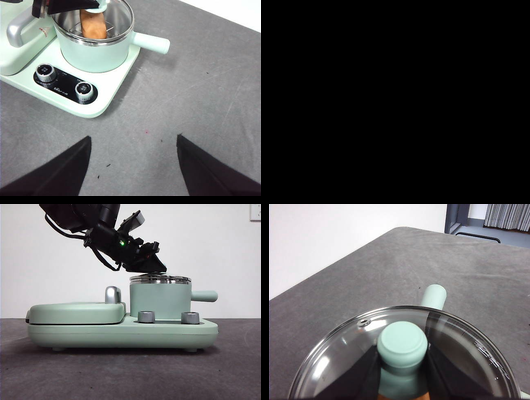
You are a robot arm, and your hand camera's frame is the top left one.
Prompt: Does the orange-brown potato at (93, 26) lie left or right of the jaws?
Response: Left

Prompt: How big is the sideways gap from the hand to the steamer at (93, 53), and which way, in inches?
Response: 3.0 in left

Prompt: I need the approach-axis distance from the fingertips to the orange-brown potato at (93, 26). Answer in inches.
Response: 11.0 in

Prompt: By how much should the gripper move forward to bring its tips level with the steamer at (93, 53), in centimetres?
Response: 24.7 cm

